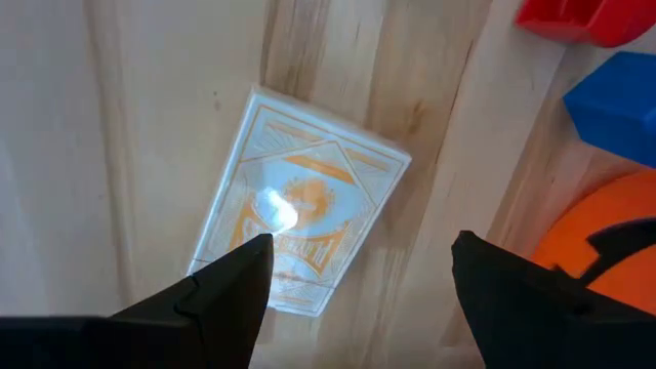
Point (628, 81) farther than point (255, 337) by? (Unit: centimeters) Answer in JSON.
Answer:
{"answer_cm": 4.6}
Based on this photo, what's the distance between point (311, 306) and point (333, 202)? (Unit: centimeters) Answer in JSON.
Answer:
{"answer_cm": 5.7}
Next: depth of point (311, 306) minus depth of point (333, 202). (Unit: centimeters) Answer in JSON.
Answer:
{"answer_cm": 2.4}
